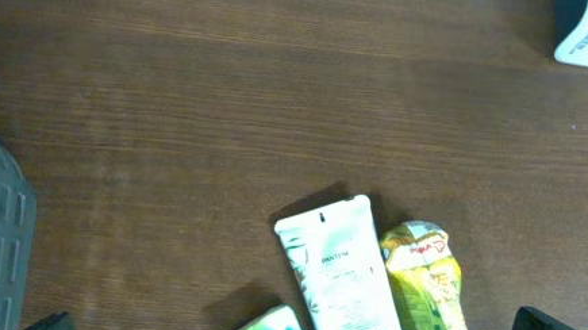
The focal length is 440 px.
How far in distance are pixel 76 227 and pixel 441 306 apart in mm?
279

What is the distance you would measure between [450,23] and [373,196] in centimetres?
18.9

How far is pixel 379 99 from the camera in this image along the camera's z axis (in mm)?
393

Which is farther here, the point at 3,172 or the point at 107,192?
the point at 107,192

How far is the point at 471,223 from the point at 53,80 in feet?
1.225

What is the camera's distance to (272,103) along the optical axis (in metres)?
0.384

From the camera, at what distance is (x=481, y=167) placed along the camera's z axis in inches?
15.13

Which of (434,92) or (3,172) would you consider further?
(434,92)

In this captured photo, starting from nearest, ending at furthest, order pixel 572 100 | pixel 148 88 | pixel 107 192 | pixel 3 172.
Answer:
pixel 3 172 → pixel 107 192 → pixel 148 88 → pixel 572 100

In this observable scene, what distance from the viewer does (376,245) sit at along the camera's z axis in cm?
33.2

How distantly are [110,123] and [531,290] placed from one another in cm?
37.8

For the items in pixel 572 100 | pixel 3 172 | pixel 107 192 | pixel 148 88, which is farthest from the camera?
pixel 572 100

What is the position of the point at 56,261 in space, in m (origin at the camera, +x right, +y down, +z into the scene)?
(-0.182, 0.074, 0.333)

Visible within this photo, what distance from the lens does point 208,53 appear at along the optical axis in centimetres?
39.1

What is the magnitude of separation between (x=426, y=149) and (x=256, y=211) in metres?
0.158

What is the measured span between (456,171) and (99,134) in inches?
11.97

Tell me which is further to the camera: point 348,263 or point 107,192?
point 107,192

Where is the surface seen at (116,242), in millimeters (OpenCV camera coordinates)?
(-138, 61, 341)

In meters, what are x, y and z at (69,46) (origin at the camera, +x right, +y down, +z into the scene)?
(-0.193, -0.102, 0.382)

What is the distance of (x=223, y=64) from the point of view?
390mm

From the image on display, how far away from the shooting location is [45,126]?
0.361m

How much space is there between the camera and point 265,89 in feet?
1.269

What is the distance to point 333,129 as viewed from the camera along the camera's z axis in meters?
0.382
